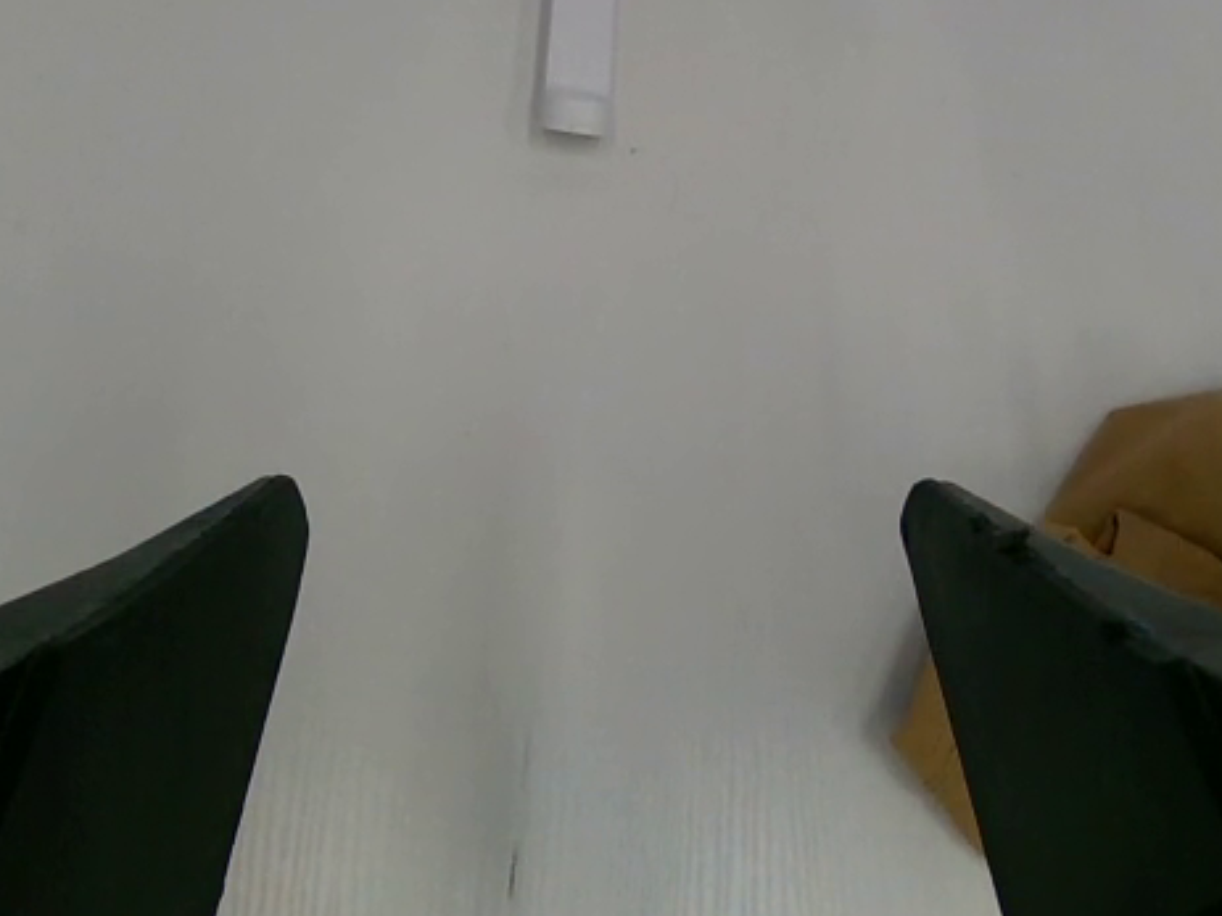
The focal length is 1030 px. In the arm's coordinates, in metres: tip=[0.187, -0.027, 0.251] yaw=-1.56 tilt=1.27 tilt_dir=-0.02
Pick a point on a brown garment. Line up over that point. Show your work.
Brown garment: at (1212, 494)
Where the gripper would land: (539, 694)
Offset right in the picture ≈ 0.266 m
Offset up in the picture ≈ 0.080 m
Picture right, in the arm's axes = (cos(yaw), sin(yaw)) = (cos(-1.56), sin(-1.56)) = (0.011, -1.000)
Picture up, in the arm's axes = (-sin(yaw), cos(yaw)) = (1.000, 0.011)
Move = offset right × picture right + offset up × picture up = 0.266 × (0.011, -1.000) + 0.080 × (1.000, 0.011) = (0.083, -0.265) m
New position = tip + move = (0.187, -0.027) + (0.083, -0.265) = (0.270, -0.292) m
Length of the move = √(0.083² + (-0.265)²) = 0.278 m
Already lined up (within 0.02 m)? 0.278 ≥ 0.02, so no
